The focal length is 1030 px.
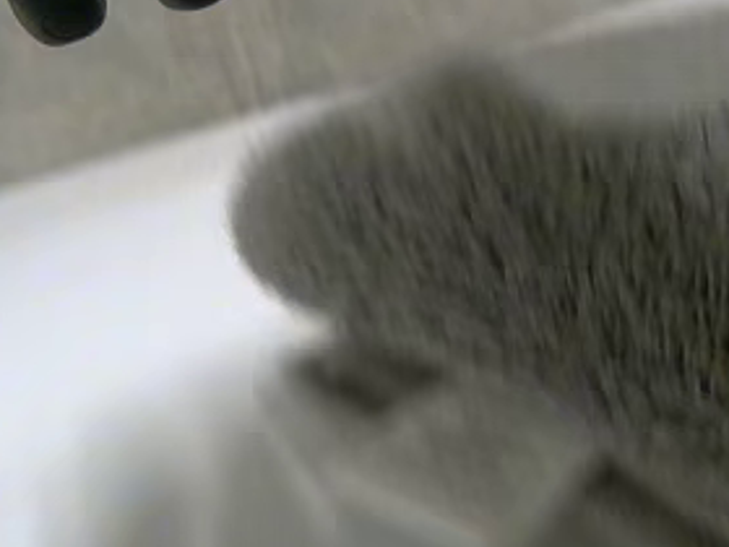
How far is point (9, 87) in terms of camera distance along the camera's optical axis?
0.616m

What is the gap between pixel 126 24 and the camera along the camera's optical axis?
2.051 feet

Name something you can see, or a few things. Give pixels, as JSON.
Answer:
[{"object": "small white label", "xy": [454, 467]}]

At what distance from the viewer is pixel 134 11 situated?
625 mm

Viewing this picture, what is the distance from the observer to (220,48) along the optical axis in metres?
0.644

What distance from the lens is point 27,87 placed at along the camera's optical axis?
0.619 metres

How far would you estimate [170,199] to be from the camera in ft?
1.814

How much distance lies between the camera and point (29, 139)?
626 mm

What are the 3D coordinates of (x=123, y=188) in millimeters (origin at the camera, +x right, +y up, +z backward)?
(-129, 46, -583)

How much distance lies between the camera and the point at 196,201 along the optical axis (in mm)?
547
